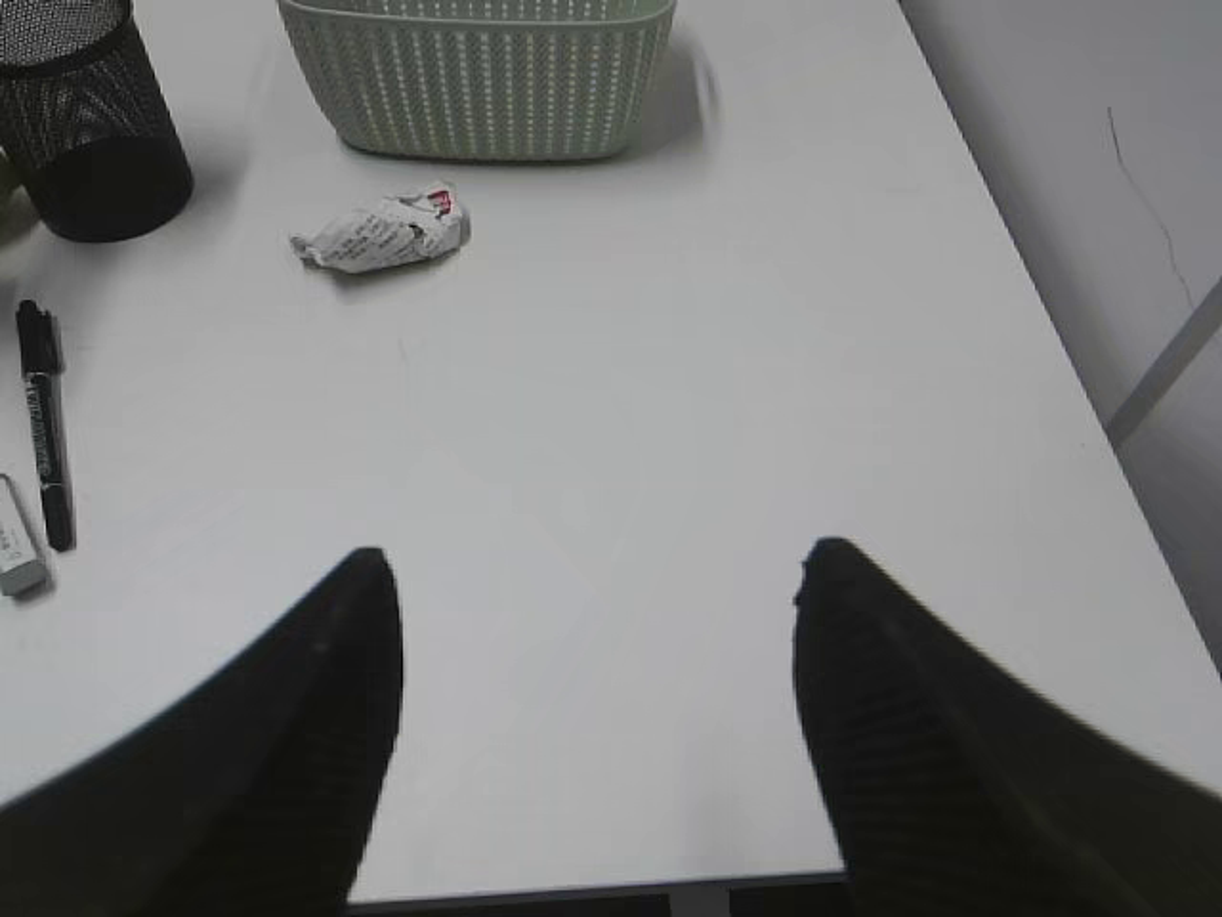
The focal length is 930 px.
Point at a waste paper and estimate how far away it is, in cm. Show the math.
Position in the image: (384, 235)
Edge pixels: (298, 257), (466, 214)
Span in pixels = √((466 - 298)² + (257 - 214)²) = 173 px
True span ≈ 8.4 cm
Depth = focal length · true span / span in pixels = 930 · 8.4 / 173 = 45.2 cm
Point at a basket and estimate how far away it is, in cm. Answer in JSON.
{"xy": [476, 79], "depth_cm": 46.4}
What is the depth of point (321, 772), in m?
0.090
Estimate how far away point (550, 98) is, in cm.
47.5
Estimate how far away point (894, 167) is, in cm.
52.5
